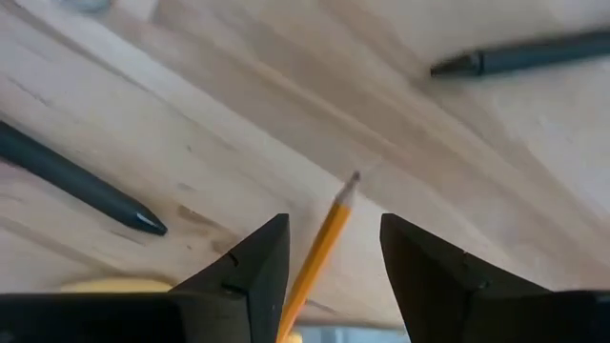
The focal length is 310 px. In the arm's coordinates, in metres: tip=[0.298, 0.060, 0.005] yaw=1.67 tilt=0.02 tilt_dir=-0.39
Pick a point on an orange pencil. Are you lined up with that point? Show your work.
Orange pencil: pixel (324, 237)
Spot straight below the gripper: (337, 205)
Gap right in the picture ~ -0.005 m
Gap up in the picture ~ -0.013 m
Picture right, in the arm's axes = (cos(yaw), sin(yaw)) = (cos(1.67), sin(1.67)) = (-0.099, 0.995)
Picture up, in the arm's axes = (-sin(yaw), cos(yaw)) = (-0.995, -0.099)
Move = gap right * picture right + gap up * picture up = -0.005 * (-0.099, 0.995) + (-0.013) * (-0.995, -0.099) = (0.013, -0.004) m
Target = tip + move = (0.298, 0.060) + (0.013, -0.004) = (0.311, 0.056) m
Length of the move = sqrt(0.013**2 + (-0.004)**2) = 0.014 m
Lined up (within 0.02 m)? 0.014 < 0.02, so yes
